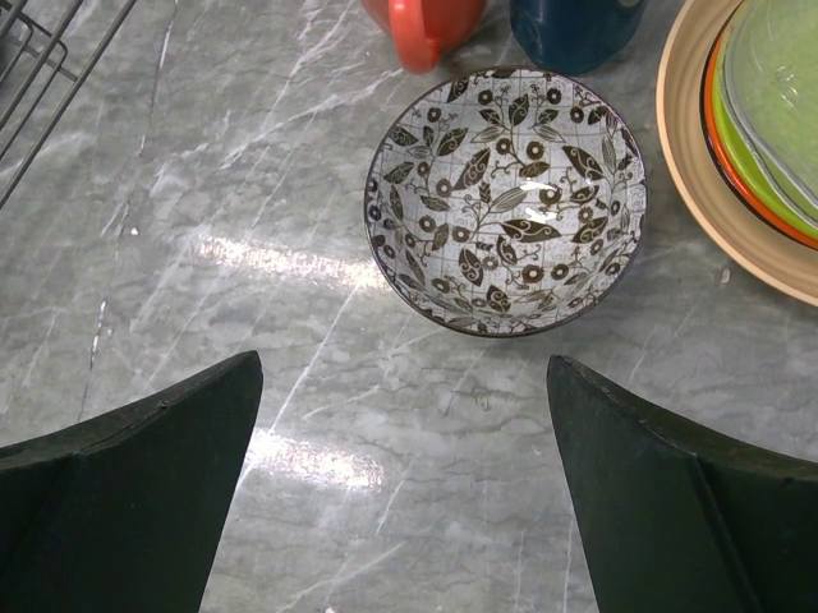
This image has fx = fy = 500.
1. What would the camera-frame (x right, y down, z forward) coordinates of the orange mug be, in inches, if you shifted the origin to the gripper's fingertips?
(0.4, -5.2, 2.2)
